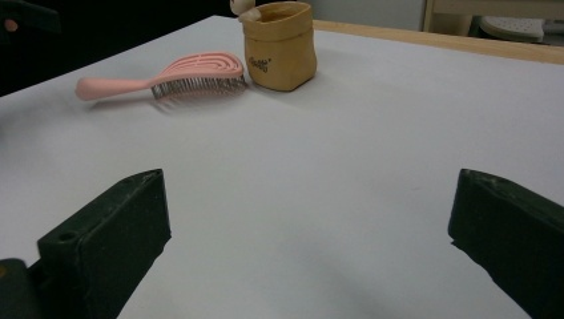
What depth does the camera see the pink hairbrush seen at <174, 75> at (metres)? 0.34 m
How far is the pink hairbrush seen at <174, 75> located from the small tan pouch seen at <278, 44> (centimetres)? 13 cm
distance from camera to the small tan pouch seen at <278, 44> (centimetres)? 29 cm
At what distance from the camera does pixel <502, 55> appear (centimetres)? 35 cm
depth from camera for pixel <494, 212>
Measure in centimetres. 7 cm
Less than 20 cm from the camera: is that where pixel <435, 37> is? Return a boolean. false
